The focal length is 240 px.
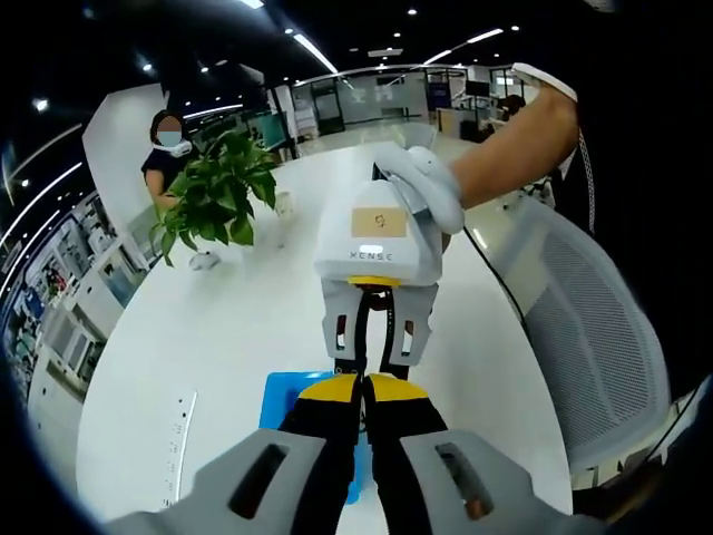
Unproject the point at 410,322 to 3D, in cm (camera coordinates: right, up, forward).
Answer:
(3.5, -3.9, 16.4)

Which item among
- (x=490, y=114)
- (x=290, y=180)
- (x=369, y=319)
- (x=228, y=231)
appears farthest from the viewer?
(x=490, y=114)

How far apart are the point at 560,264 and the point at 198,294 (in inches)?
31.72

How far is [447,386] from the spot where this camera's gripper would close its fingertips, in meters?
0.222

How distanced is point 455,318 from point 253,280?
45.0 centimetres

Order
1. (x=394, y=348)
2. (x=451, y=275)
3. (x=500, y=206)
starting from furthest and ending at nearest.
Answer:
(x=500, y=206)
(x=451, y=275)
(x=394, y=348)

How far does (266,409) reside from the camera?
0.238 meters

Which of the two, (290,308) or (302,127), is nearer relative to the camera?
(290,308)

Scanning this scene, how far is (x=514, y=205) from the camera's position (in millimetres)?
1977

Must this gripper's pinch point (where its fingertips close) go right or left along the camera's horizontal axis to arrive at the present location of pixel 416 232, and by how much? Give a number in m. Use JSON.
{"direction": "right", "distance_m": 0.021}

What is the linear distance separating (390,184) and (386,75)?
22.491 feet

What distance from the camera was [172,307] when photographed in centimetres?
50.2

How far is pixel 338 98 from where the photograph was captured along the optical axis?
16.997 ft

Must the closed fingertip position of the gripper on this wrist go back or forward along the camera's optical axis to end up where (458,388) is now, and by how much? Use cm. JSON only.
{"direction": "forward", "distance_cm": 15.4}

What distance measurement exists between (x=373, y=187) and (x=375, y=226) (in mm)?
22

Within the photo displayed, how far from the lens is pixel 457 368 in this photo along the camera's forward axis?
0.292 metres

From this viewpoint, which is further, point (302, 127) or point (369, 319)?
point (302, 127)

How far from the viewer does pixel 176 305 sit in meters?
0.504

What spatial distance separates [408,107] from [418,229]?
6828mm

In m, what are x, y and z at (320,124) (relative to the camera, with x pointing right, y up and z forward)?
(-1.148, 4.017, 5.649)

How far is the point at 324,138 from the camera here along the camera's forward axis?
5557mm

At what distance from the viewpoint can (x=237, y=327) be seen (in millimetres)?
418

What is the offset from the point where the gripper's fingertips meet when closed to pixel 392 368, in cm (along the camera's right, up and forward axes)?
(2.0, -1.5, 4.5)

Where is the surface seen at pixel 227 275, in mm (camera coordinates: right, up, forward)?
(-361, -22, 565)

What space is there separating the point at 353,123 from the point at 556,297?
263.62 inches

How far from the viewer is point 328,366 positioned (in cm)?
33.2
